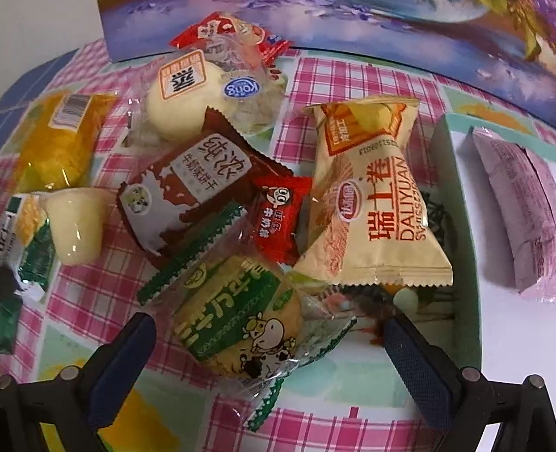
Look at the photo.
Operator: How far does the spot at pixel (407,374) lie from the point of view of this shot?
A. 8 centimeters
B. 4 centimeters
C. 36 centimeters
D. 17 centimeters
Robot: A
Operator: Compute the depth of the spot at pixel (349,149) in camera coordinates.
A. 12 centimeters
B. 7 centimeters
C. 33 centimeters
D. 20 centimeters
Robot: A
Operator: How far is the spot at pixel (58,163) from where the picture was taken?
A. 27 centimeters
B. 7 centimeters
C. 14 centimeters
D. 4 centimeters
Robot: C
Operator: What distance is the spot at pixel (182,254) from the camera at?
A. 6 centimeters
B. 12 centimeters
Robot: B
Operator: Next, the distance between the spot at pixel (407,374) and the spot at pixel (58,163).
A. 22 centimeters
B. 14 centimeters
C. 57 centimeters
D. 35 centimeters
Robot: A
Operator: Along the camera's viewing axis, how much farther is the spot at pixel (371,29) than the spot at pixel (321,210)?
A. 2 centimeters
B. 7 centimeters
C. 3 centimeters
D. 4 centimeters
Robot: B
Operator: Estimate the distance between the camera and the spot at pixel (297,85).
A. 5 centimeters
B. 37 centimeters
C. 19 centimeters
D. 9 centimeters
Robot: C
